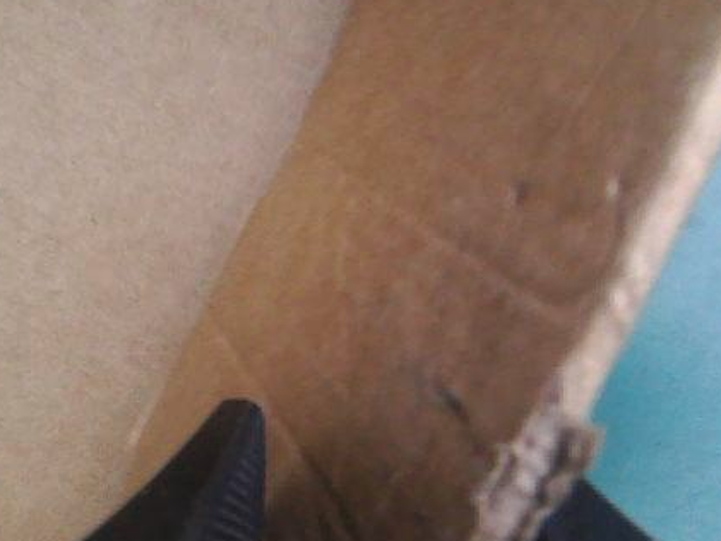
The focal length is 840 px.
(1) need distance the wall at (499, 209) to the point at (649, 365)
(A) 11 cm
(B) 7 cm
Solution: A
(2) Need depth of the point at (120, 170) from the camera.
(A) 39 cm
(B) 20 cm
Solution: B
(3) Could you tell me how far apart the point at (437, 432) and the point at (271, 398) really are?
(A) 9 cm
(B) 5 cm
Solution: B
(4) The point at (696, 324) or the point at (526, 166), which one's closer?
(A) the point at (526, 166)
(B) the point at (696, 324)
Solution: A
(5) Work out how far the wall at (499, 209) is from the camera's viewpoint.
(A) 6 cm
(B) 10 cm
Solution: B
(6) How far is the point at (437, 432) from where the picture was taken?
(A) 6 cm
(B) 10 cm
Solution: B
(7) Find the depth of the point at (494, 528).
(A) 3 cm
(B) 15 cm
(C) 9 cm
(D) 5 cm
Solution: C
